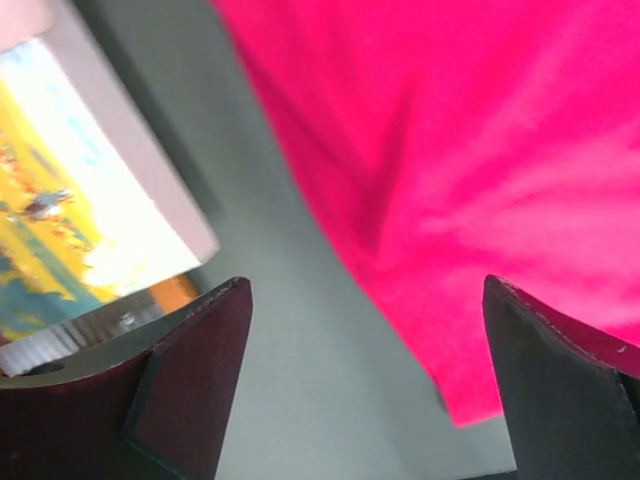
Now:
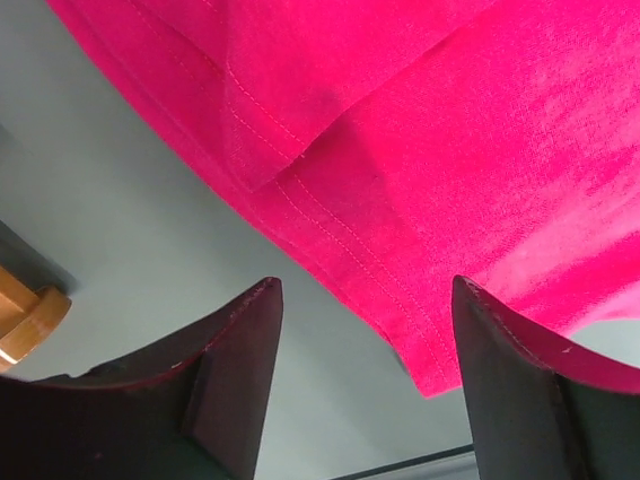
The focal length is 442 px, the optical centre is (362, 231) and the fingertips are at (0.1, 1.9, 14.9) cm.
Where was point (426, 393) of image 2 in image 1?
[458, 421]
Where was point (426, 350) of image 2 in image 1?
[464, 385]
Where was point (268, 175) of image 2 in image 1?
[396, 262]
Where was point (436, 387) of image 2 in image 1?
[468, 416]
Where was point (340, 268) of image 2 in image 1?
[414, 324]
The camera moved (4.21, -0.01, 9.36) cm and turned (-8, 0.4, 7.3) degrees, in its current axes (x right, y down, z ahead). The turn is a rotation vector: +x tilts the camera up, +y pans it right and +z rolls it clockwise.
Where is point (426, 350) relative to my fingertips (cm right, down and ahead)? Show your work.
Match in image 1: (464, 385)
Lens distortion: small
With the camera's turn undone = (464, 385) rotated by (8, -0.4, -7.3) degrees = (471, 305)
Parallax in x = 471 − 426 = 45 px
Pixels from centre = 471 − 362 = 109 px
Depth = (focal length × move right − pixels from centre × move ahead) ÷ parallax = (442 × 4.21 − 109 × 9.36) ÷ 45 = (1860.82 − 1020.24) ÷ 45 = 840.58 ÷ 45 = 18.7 cm
Right of the camera = (x − centre x) × depth ÷ focal length = (426 − 362) × 18.7 ÷ 442 = 2.7 cm
Down from the camera = (y − centre y) × depth ÷ focal length = (350 − 231) × 18.7 ÷ 442 = 5.0 cm
Offset = (right, down, depth) − fingertips = (2.7, 5.0, 18.7) − (0.1, 1.9, 14.9) = (2.6, 3.1, 3.8) cm
Between the fingers? no
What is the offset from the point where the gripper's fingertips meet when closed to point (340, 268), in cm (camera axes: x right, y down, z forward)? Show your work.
Match in image 1: (414, 324)
Lens distortion: small
With the camera's turn undone = (414, 324) rotated by (8, -0.4, -7.3) degrees = (417, 254)
Parallax in x = 417 − 340 = 77 px
Pixels from centre = 417 − 362 = 55 px
Depth = (focal length × move right − pixels from centre × move ahead) ÷ parallax = (442 × 4.21 − 55 × 9.36) ÷ 77 = (1860.82 − 514.8) ÷ 77 = 1346.02 ÷ 77 = 17.5 cm
Right of the camera = (x − centre x) × depth ÷ focal length = (340 − 362) × 17.5 ÷ 442 = -0.9 cm
Down from the camera = (y − centre y) × depth ÷ focal length = (268 − 231) × 17.5 ÷ 442 = 1.5 cm
Offset = (right, down, depth) − fingertips = (-0.9, 1.5, 17.5) − (0.1, 1.9, 14.9) = (-1.0, -0.4, 2.6) cm
Between the fingers? no
